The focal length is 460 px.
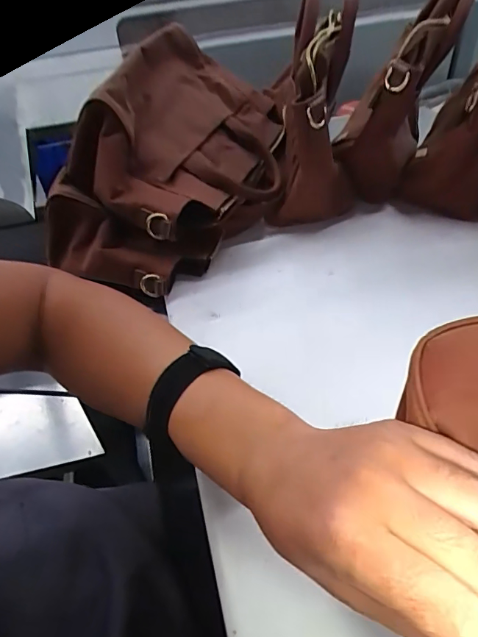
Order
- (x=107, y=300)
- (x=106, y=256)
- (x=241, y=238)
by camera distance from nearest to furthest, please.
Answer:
(x=107, y=300) < (x=106, y=256) < (x=241, y=238)

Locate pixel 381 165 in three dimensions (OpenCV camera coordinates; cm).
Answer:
(17.5, -18.8, 56.3)

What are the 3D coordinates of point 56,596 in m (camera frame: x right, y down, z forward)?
(-0.162, 0.247, 0.407)

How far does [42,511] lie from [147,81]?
19.76 inches

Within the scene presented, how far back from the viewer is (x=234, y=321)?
0.521m

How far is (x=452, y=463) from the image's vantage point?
194 millimetres

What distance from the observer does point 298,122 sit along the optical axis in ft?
1.580

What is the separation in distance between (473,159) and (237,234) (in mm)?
292

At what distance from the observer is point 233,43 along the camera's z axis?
107.0 cm

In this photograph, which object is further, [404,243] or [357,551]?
[404,243]

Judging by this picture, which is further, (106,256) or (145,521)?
(106,256)

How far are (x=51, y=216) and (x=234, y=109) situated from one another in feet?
0.924

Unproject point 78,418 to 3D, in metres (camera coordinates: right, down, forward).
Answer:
(-0.271, 0.168, 0.773)

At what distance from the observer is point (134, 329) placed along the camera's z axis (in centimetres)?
33.4

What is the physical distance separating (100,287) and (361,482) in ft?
0.831

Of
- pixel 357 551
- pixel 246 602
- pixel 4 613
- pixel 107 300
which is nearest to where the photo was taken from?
pixel 357 551

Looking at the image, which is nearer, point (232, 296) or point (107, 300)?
point (107, 300)

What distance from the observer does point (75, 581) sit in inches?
16.38

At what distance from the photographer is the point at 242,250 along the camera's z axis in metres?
0.567

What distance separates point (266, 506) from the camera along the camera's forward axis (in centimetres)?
22.7

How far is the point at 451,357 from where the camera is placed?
0.205 m

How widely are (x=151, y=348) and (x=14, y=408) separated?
0.576 m

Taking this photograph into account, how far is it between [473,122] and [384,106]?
0.100m
